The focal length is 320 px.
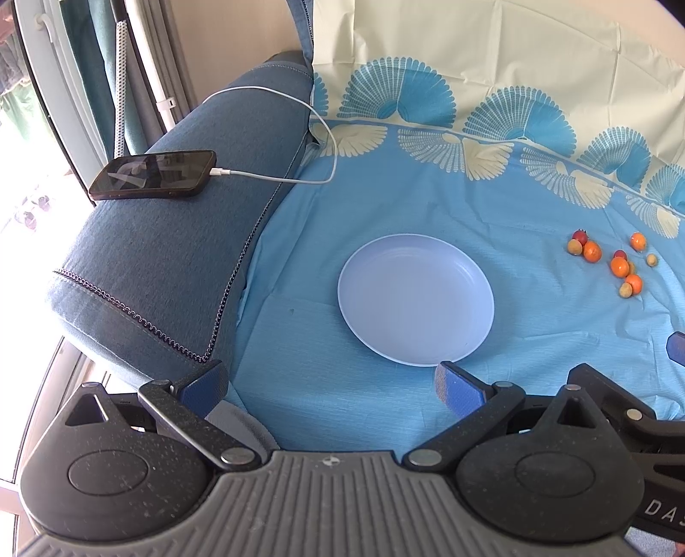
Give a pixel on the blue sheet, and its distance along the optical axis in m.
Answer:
[428,205], 0.505 m

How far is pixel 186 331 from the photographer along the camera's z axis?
0.293 m

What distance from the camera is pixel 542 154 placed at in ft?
1.841

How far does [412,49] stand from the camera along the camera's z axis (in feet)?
1.699

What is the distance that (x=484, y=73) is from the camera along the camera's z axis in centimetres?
51.5

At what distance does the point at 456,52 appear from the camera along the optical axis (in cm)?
50.0

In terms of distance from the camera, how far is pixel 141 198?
0.301 meters

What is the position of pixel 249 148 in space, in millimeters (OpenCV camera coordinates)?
(-121, -199, 415)

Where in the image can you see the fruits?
[612, 264]

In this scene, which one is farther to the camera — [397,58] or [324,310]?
[397,58]

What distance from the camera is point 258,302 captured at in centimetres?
41.2

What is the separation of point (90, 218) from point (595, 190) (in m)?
0.943

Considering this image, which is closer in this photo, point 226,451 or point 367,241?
point 226,451

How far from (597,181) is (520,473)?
836 mm

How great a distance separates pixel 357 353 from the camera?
361 mm

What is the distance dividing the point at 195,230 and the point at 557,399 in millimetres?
338

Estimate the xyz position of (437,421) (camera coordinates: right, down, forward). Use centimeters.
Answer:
(10.9, 14.2, 30.3)

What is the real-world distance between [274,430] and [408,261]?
0.915 ft

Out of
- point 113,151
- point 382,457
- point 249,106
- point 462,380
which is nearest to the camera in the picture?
point 382,457
